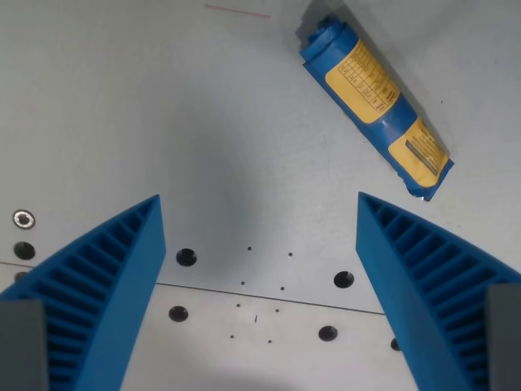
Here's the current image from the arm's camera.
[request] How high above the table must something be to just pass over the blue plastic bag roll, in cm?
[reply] Measured up from the table, the highest point of the blue plastic bag roll is at 3.0 centimeters.
